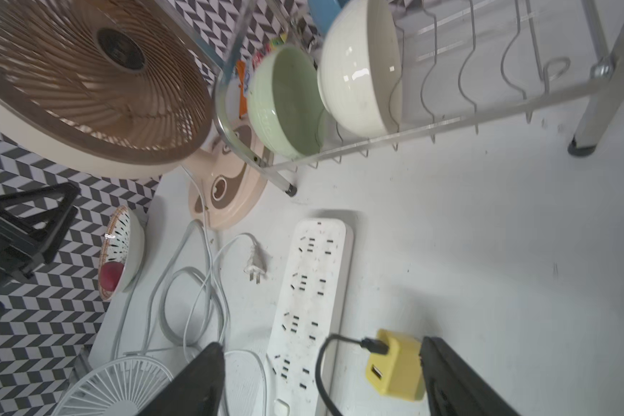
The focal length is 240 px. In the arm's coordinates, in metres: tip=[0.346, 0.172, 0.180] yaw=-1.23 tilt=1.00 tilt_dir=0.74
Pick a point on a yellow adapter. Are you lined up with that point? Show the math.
Yellow adapter: at (396, 363)
Going straight down, the gripper lands at: (383, 336)
Offset right in the image ≈ 0.008 m
Offset up in the image ≈ -0.017 m
Image right, in the arm's axes = (cos(yaw), sin(yaw)) = (cos(-1.23), sin(-1.23)) = (0.334, -0.942)
Image up, in the arm's axes = (-sin(yaw), cos(yaw)) = (0.942, 0.334)
Move = offset right * image right + offset up * image up = 0.008 * (0.334, -0.942) + (-0.017) * (0.942, 0.334) = (-0.013, -0.013) m
New position = tip + move = (0.346, 0.172) + (-0.013, -0.013) = (0.333, 0.159) m
Length of the move = sqrt((-0.013)^2 + (-0.013)^2) = 0.018 m
Lined up (within 0.02 m)? 0.018 < 0.02, so yes
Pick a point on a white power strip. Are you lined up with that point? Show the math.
White power strip: at (316, 285)
Going straight down, the gripper lands at: (383, 336)
Offset right in the image ≈ -0.071 m
Offset up in the image ≈ 0.043 m
Image right, in the arm's axes = (cos(yaw), sin(yaw)) = (cos(-1.23), sin(-1.23)) = (0.334, -0.942)
Image up, in the arm's axes = (-sin(yaw), cos(yaw)) = (0.942, 0.334)
Move = offset right * image right + offset up * image up = -0.071 * (0.334, -0.942) + 0.043 * (0.942, 0.334) = (0.017, 0.081) m
New position = tip + move = (0.346, 0.172) + (0.017, 0.081) = (0.363, 0.253) m
Length of the move = sqrt(0.017^2 + 0.081^2) = 0.083 m
Lined up (within 0.02 m)? 0.083 >= 0.02, so no
